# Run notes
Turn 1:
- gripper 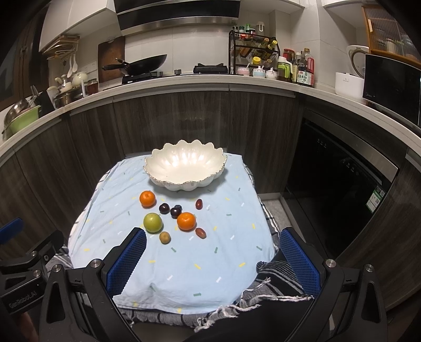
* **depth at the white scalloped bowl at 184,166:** 0.612m
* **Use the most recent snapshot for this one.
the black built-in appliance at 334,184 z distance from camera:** 0.536m
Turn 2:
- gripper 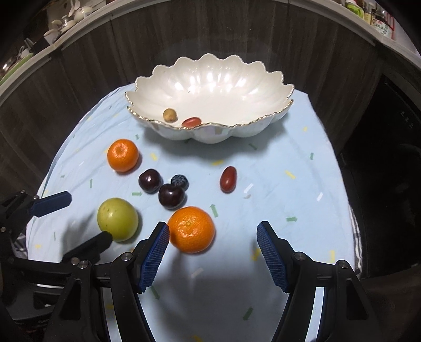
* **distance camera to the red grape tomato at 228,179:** 0.185m
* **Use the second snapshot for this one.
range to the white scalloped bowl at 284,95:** 0.220m
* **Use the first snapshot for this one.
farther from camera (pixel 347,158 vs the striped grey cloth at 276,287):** pixel 347,158
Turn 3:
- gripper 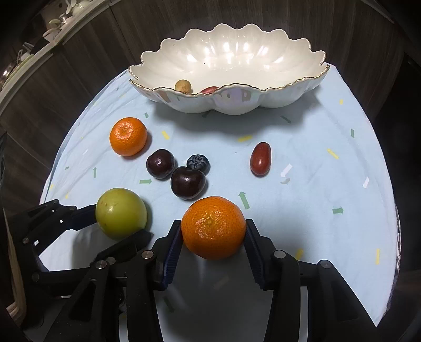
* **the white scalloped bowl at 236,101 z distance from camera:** 0.123m
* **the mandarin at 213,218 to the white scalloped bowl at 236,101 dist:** 0.095m
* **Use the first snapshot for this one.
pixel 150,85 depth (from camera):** 0.608m
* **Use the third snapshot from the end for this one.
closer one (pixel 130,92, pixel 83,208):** pixel 130,92
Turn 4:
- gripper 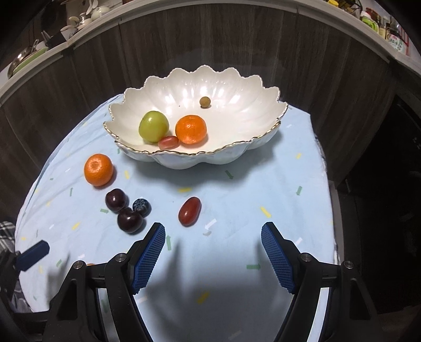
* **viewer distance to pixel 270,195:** 0.185m
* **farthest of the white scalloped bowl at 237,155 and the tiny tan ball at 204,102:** the tiny tan ball
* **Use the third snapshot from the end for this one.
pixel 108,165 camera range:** 0.218m
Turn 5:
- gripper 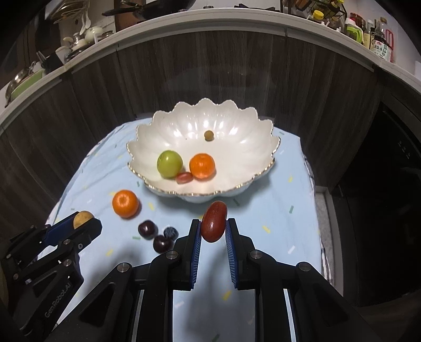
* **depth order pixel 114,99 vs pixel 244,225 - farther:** pixel 114,99
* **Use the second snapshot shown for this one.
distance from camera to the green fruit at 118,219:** 0.138m
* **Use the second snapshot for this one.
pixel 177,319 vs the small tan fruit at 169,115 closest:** pixel 177,319
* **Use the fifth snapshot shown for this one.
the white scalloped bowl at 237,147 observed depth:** 0.343m
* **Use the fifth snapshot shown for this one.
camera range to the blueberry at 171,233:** 0.221m
